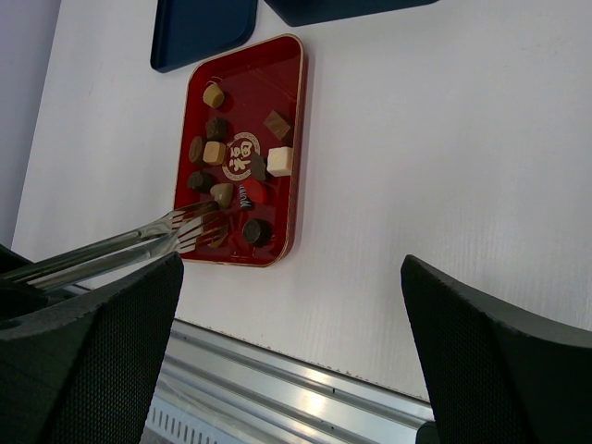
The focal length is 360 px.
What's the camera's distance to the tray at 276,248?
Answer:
Around 359 mm.
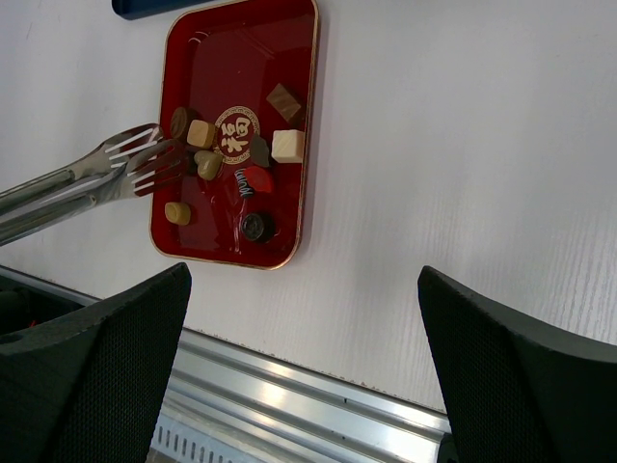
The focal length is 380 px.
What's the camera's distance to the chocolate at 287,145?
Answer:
Around 316 mm.
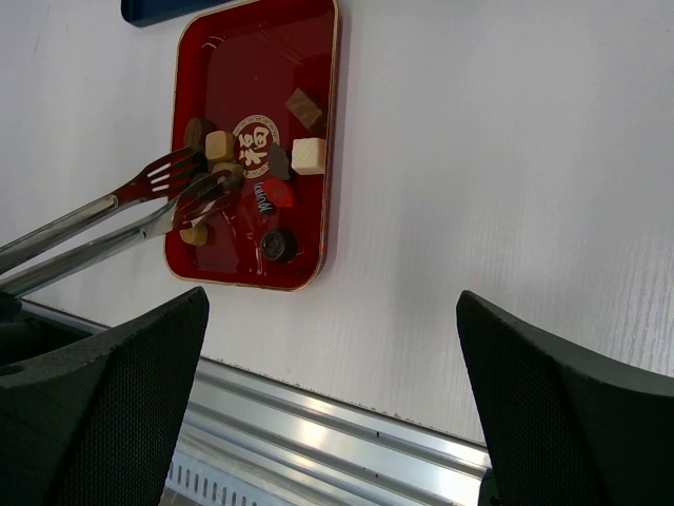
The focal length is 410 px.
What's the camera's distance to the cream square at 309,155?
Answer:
Around 316 mm.
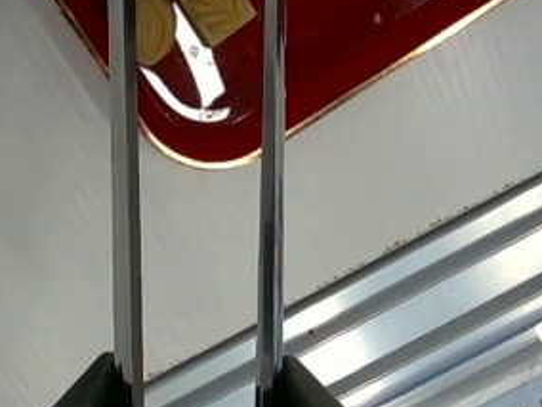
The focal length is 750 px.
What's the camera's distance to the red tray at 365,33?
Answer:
Around 269 mm.
